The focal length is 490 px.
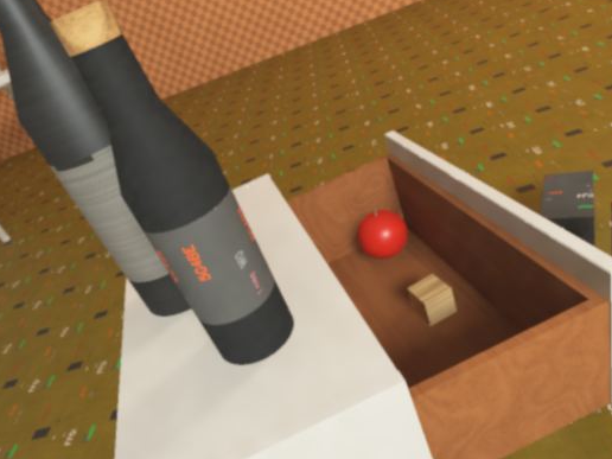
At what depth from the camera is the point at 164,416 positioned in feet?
1.058

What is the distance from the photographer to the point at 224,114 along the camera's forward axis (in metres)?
2.076

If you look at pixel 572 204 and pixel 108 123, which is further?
pixel 572 204

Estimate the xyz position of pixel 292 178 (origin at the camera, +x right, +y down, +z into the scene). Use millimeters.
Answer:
(-36, -134, 1309)

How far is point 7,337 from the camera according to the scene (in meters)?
1.121

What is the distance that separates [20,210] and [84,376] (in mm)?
1328

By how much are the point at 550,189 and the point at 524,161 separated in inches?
9.72

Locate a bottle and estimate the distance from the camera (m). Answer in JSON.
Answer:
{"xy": [179, 195], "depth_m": 0.271}

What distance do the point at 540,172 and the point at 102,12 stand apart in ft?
2.904

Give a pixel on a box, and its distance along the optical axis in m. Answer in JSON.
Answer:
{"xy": [571, 203], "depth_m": 0.720}

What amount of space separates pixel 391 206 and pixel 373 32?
194.0cm

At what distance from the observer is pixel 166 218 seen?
27.6 centimetres

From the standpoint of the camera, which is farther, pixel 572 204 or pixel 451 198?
pixel 572 204

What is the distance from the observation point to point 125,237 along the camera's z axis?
14.86 inches

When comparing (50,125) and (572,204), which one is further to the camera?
(572,204)

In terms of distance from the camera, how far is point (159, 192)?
0.879ft

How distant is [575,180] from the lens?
29.94 inches

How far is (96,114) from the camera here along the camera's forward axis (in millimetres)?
338

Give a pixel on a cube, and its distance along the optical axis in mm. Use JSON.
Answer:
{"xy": [432, 299], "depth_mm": 488}

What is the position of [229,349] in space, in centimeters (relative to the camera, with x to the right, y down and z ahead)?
(-5.2, 8.2, 33.2)
